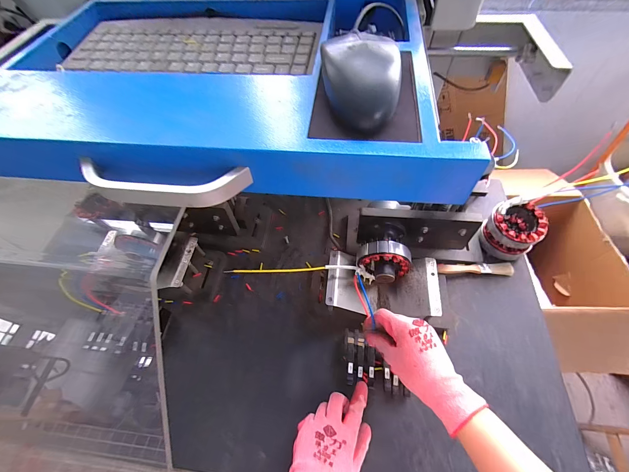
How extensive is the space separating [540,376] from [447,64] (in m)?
0.523

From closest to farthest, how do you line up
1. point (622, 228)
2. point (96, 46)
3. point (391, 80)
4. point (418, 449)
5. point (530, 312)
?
point (391, 80) → point (96, 46) → point (418, 449) → point (530, 312) → point (622, 228)

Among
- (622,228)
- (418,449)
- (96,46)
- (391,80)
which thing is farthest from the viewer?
(622,228)

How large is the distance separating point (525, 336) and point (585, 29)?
1.045 metres

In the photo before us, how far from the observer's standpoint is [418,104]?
218 mm

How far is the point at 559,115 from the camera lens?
110.3 cm

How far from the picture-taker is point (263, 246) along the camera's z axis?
576 millimetres

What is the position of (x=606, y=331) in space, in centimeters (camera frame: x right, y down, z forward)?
(82.1, 26.9, 78.5)

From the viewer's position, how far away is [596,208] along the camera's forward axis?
106.4 cm

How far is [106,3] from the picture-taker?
1.196ft

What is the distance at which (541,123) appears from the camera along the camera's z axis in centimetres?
114.0

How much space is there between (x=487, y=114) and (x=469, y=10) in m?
0.943

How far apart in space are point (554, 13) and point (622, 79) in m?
0.382

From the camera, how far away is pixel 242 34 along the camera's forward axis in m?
0.327

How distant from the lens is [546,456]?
0.386 metres

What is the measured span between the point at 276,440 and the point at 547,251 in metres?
1.187

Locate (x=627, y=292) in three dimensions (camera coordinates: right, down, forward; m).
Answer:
(0.912, 0.165, 0.813)

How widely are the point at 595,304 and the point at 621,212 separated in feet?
1.233

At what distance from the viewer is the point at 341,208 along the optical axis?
2.073 ft

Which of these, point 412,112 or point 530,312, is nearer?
point 412,112

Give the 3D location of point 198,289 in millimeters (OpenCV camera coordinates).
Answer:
(-219, 100, 525)

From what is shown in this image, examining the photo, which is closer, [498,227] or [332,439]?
[332,439]

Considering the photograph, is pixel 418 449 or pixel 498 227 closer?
pixel 418 449
